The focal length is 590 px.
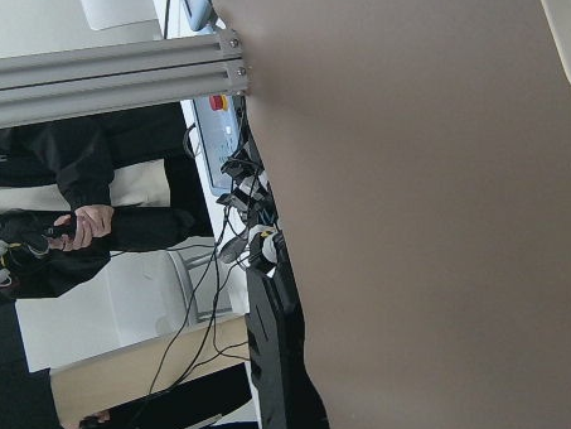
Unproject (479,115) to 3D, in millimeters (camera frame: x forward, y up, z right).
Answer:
(345, 59, 115)

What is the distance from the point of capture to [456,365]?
42.5 cm

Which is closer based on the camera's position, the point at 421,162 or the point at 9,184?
the point at 421,162

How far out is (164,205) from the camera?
1528mm

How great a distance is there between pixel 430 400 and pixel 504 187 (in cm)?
20.6

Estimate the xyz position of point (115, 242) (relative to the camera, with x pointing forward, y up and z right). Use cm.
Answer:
(150.3, -7.2, -43.3)

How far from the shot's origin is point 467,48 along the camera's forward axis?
341 millimetres

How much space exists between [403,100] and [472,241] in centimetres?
10.9

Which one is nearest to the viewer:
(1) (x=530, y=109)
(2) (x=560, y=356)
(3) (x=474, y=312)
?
(1) (x=530, y=109)

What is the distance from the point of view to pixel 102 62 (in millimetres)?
590

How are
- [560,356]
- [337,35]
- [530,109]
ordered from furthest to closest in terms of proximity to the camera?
[337,35], [560,356], [530,109]

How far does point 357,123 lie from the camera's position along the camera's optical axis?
0.471 m

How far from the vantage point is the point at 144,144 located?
4.874 feet

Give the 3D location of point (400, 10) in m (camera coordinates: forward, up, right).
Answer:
(0.388, 0.137, 0.077)

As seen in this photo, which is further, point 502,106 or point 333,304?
point 333,304

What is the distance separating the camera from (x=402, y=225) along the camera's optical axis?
44.8cm

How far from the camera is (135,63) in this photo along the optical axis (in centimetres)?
60.2

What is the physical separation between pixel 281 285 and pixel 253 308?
9.5 centimetres

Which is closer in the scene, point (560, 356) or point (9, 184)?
point (560, 356)

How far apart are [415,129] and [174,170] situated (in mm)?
1194

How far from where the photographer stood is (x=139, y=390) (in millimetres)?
1167

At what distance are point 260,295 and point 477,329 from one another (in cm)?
37.5

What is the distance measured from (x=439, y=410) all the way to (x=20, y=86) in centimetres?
47.4
